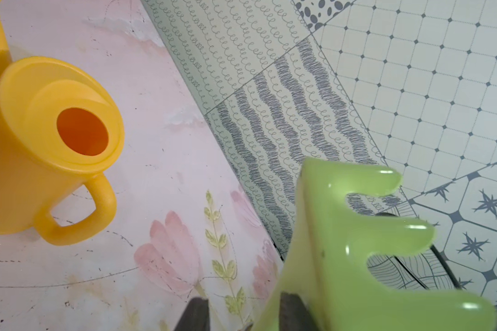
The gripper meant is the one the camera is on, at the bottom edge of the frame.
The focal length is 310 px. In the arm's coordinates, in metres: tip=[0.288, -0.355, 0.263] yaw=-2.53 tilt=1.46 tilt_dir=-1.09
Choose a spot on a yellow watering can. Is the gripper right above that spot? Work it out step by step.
Yellow watering can: pixel (56, 132)
Spot straight below the gripper: (244, 313)
Gap right in the image ≈ -0.067 m
Gap up in the image ≈ 0.130 m
Image right, in the arm's axes = (cos(yaw), sin(yaw)) = (cos(-2.53), sin(-2.53)) = (-0.819, -0.574)
Image up, in the arm's axes = (-sin(yaw), cos(yaw)) = (0.574, -0.819)
Move = gap right · image right + gap up · image up = -0.067 · (-0.819, -0.574) + 0.130 · (0.574, -0.819) = (0.129, -0.068) m
New position = tip + move = (0.288, -0.355) + (0.129, -0.068) = (0.417, -0.423) m
Length of the move = √(0.129² + (-0.068)²) = 0.146 m
Lined up (within 0.02 m)? 0.146 ≥ 0.02, so no
